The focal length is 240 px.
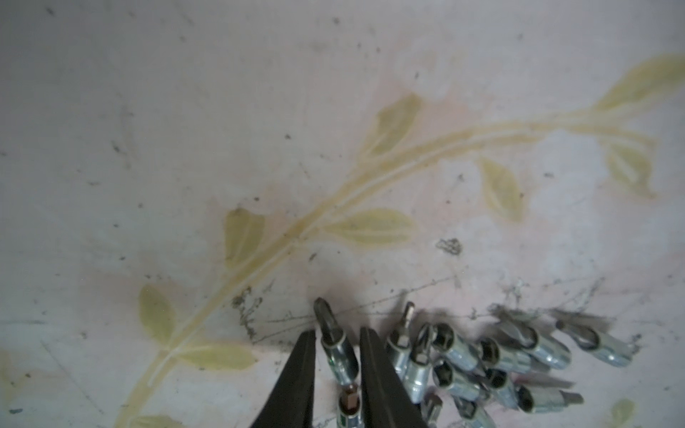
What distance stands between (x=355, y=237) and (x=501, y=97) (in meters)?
0.057

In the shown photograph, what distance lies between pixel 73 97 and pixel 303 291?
8.1cm

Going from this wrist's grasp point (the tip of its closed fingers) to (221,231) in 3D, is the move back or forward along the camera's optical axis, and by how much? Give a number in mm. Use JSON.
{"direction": "back", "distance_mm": 19}

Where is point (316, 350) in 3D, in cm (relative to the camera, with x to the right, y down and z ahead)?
(-0.9, 5.4, 9.8)

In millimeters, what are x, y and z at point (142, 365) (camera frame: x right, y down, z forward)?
(-77, 58, 94)

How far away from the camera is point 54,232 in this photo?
73mm

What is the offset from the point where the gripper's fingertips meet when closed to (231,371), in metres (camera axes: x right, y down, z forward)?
(-0.044, 0.012, 0.003)

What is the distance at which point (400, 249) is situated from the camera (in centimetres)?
8.3

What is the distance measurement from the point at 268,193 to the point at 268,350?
0.204 feet

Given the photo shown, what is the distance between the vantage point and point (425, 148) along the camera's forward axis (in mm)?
72

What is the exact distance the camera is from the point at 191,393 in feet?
0.334

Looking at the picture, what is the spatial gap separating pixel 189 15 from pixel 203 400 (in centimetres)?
13.1

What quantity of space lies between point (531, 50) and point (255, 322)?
118mm

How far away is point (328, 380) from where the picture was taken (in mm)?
105

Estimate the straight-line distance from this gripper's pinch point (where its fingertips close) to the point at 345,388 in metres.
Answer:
0.019

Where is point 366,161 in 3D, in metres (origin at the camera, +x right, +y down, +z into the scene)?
(0.008, -0.013, 0.072)

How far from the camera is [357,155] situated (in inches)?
2.80

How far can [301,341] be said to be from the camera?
86 mm

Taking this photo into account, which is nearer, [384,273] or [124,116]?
[124,116]

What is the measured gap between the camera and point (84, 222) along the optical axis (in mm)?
72

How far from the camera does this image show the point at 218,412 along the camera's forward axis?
0.352ft

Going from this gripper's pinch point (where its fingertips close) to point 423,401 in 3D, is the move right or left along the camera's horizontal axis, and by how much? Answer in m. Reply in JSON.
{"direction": "right", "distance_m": 0.039}

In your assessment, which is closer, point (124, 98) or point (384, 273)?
point (124, 98)
